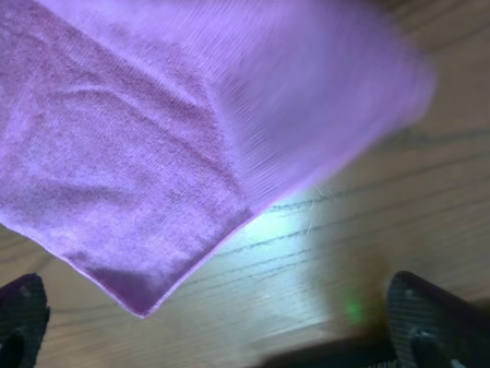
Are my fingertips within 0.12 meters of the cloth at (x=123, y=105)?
nope
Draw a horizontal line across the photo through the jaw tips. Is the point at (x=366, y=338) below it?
yep
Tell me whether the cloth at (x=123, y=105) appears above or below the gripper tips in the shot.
above
